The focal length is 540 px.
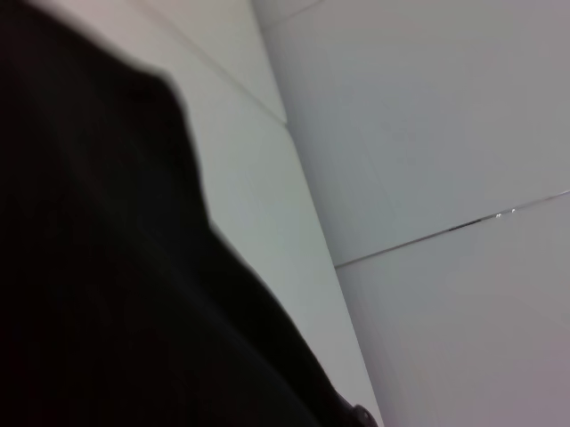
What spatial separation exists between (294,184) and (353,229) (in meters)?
0.111

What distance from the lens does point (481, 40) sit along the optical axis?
27.21 inches

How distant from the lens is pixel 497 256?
674 millimetres

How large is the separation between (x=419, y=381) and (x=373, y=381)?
0.059 metres

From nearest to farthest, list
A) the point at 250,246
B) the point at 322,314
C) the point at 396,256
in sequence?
the point at 250,246, the point at 322,314, the point at 396,256

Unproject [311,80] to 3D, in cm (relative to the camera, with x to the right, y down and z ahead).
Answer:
(4.6, -19.5, 77.3)

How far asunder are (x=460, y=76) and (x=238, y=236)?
417mm

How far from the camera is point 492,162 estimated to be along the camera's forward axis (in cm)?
68.2

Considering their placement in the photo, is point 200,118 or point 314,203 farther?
point 314,203

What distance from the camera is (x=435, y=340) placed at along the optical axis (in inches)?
27.25

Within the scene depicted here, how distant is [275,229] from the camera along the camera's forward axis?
1.810ft

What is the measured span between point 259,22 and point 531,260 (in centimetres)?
50.0

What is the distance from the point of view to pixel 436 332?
2.272 feet

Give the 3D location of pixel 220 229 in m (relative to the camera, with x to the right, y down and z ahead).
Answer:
(-0.044, 0.010, 0.414)

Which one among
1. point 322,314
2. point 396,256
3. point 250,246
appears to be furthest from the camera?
point 396,256

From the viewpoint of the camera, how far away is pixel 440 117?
707 mm

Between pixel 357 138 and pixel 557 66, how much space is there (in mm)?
254

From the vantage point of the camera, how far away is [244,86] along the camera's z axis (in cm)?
63.6

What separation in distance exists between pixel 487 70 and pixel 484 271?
0.829 feet

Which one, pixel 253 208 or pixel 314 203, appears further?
pixel 314 203

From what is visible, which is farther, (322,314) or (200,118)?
(322,314)

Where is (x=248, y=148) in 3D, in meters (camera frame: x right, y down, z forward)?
(-0.032, -0.072, 0.564)

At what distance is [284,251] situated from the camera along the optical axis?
550mm
